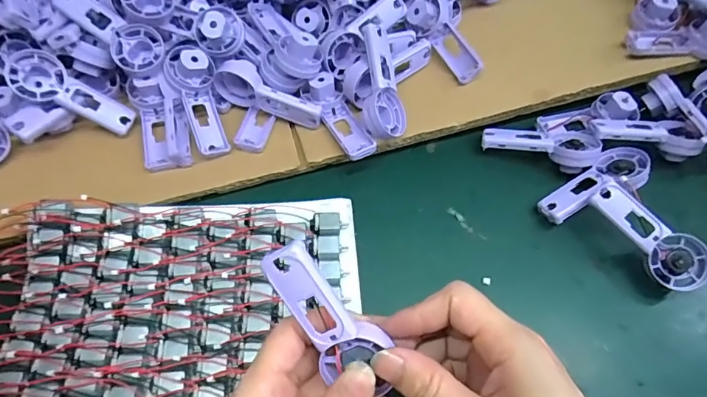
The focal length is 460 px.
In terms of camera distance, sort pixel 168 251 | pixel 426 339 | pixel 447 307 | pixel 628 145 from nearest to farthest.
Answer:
pixel 447 307
pixel 426 339
pixel 168 251
pixel 628 145

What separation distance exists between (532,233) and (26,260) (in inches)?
15.01

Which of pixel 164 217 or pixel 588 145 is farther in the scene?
pixel 588 145

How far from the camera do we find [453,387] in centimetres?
21.3

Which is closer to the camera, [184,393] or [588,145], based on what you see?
[184,393]

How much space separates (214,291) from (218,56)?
19.8 cm

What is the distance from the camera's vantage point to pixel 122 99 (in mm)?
401

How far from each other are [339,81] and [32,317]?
0.287 m

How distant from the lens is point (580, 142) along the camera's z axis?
1.269ft

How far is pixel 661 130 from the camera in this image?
1.234ft

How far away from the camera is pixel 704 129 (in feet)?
1.222

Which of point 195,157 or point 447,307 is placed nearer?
point 447,307

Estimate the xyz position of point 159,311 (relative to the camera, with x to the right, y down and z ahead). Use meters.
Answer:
(-0.134, 0.078, 0.318)

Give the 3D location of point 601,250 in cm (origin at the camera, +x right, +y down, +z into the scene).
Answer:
(19.5, 4.1, 36.1)

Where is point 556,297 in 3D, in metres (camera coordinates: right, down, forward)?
(0.152, 0.074, 0.345)

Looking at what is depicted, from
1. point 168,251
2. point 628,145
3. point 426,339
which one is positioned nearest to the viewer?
point 426,339

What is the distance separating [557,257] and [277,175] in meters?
0.231

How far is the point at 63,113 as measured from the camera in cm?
37.5

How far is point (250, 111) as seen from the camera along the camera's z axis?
1.311 feet

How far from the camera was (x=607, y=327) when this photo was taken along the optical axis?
1.083 feet

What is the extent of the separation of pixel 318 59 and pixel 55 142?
0.773ft

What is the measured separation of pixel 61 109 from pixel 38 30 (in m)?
0.066

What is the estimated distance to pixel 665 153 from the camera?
0.389 metres
